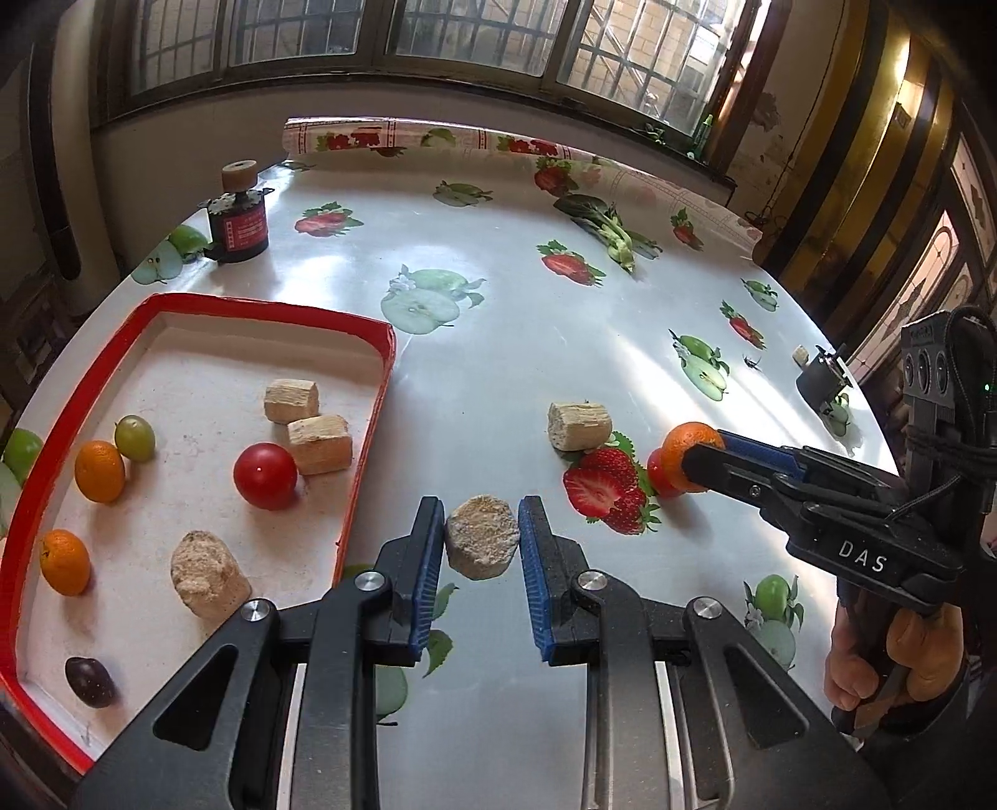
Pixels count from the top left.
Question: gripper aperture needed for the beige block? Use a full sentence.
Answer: The beige block is roughly 29 mm across.

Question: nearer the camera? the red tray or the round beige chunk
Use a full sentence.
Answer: Looking at the red tray and the round beige chunk, what sits nearer the lens is the round beige chunk.

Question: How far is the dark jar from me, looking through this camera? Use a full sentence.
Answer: The image puts the dark jar at a depth of 259 mm.

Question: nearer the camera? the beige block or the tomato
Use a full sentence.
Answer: Checking the beige block against the tomato, the one with less depth is the tomato.

